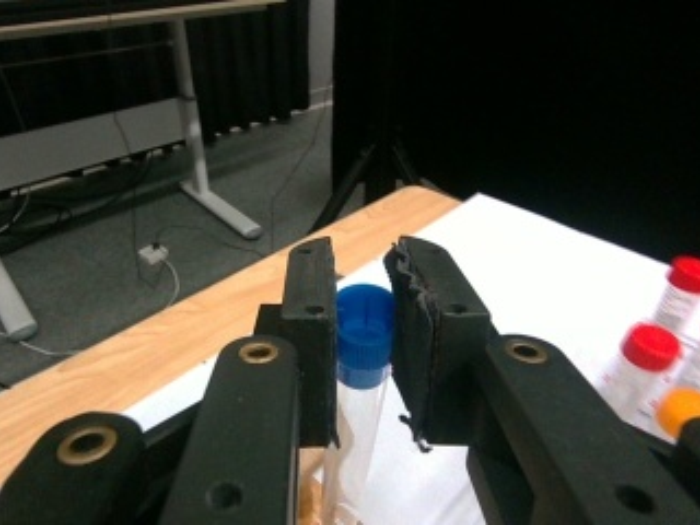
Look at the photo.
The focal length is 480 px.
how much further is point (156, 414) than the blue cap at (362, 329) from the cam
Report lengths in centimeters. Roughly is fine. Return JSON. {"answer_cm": 22}
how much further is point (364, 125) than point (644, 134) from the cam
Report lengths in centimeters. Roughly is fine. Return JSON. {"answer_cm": 60}
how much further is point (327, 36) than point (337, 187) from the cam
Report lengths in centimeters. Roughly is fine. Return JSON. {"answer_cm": 99}
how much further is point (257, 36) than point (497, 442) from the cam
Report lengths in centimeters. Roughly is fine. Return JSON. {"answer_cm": 212}
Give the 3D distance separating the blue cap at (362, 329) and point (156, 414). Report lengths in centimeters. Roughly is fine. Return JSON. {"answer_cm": 28}
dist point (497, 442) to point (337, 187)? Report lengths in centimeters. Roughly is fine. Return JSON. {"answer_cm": 154}
